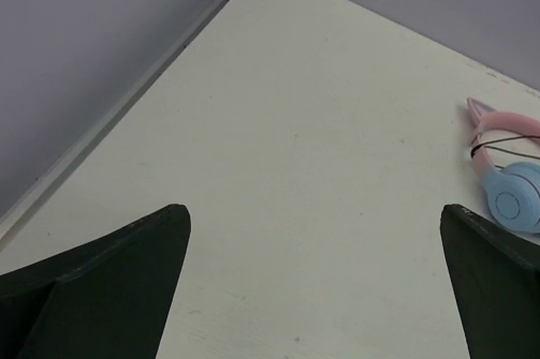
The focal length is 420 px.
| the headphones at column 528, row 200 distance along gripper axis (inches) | 7.2 |
